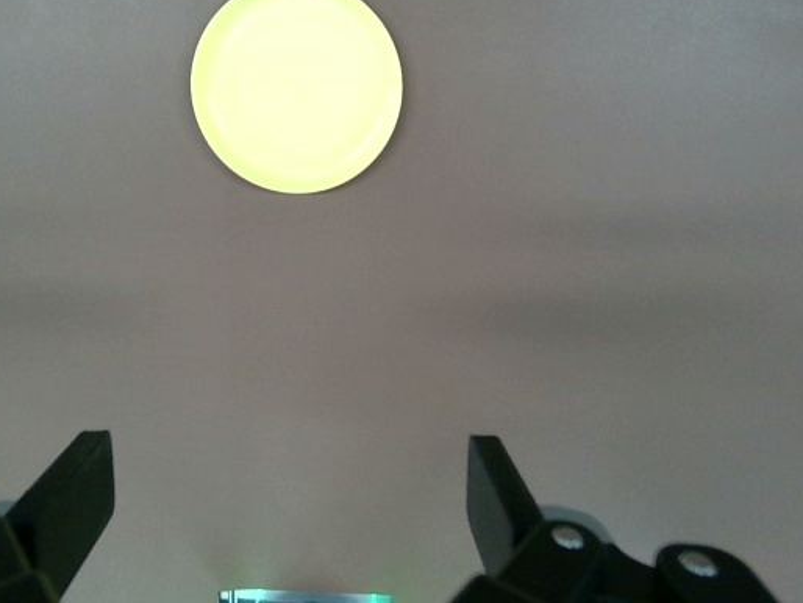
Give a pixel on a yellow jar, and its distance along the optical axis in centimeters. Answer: No yellow jar in this image
